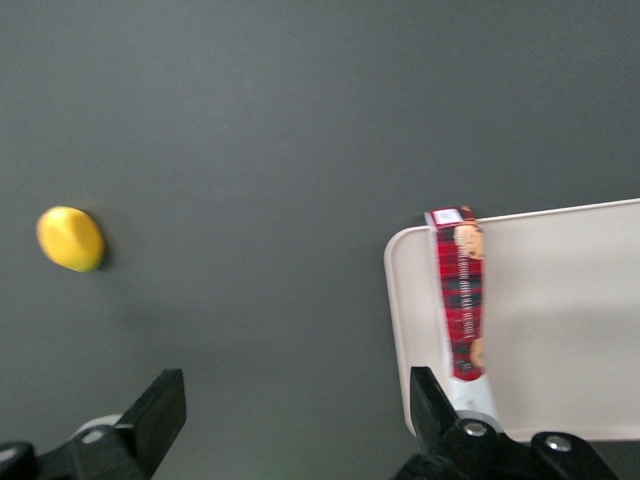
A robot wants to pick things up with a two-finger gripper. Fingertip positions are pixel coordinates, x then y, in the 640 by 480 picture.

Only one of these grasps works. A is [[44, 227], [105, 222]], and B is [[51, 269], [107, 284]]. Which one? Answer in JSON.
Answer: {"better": "A", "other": "misses"}

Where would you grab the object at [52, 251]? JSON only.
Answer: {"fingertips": [[72, 203], [82, 273]]}

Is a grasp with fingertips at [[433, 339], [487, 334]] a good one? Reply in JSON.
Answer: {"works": true}

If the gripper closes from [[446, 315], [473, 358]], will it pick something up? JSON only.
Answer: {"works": false, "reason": "too_narrow"}

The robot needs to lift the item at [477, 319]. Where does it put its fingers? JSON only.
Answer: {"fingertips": [[429, 325], [490, 320]]}

